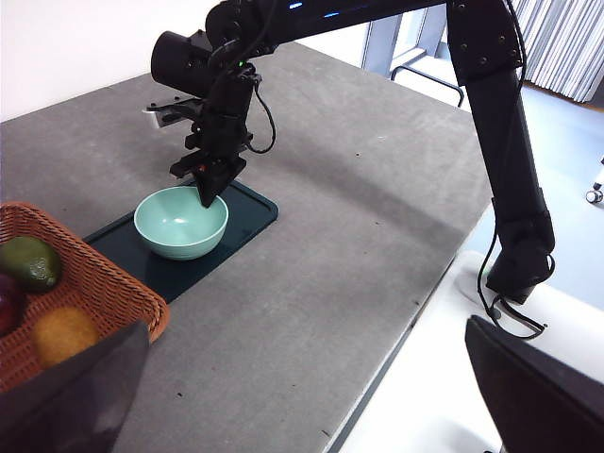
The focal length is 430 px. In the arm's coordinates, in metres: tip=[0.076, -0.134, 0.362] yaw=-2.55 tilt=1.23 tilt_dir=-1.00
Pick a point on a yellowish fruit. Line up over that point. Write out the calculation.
Yellowish fruit: at (61, 334)
Spot straight below the gripper: below the picture
Offset right in the picture ≈ -0.230 m
Offset up in the picture ≈ 0.183 m
Picture right, in the arm's axes = (cos(yaw), sin(yaw)) = (cos(-2.55), sin(-2.55)) = (-0.830, -0.558)
Picture up, in the arm's axes = (-sin(yaw), cos(yaw)) = (0.558, -0.830)
Move = offset right × picture right + offset up × picture up = -0.230 × (-0.830, -0.558) + 0.183 × (0.558, -0.830) = (0.293, -0.024) m
Target = tip + move = (0.076, -0.134) + (0.293, -0.024) = (0.369, -0.158) m
Distance to move = √(0.293² + (-0.024)²) = 0.294 m
Lined up before the move (within 0.02 m)? 0.294 ≥ 0.02, so no
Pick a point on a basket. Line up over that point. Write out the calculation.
Basket: at (95, 274)
Spot straight below the gripper: below the picture
Offset right in the picture ≈ -0.230 m
Offset up in the picture ≈ 0.270 m
Picture right, in the arm's axes = (cos(yaw), sin(yaw)) = (cos(-2.55), sin(-2.55)) = (-0.830, -0.558)
Picture up, in the arm's axes = (-sin(yaw), cos(yaw)) = (0.558, -0.830)
Move = offset right × picture right + offset up × picture up = -0.230 × (-0.830, -0.558) + 0.270 × (0.558, -0.830) = (0.342, -0.096) m
Target = tip + move = (0.076, -0.134) + (0.342, -0.096) = (0.418, -0.230) m
Distance to move = √(0.342² + (-0.096)²) = 0.355 m
Lined up before the move (within 0.02 m)? 0.355 ≥ 0.02, so no
